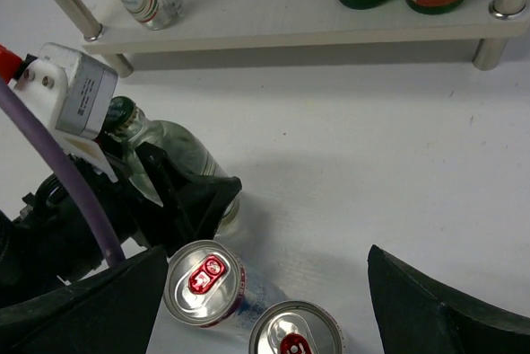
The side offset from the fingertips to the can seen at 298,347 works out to 1.6 centimetres to the right.
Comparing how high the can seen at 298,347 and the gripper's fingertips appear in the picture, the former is lower.
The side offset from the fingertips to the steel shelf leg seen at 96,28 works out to 22.1 centimetres to the left.
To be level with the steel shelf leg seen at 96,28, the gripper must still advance 36.5 centimetres.
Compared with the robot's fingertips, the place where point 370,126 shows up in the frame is higher.
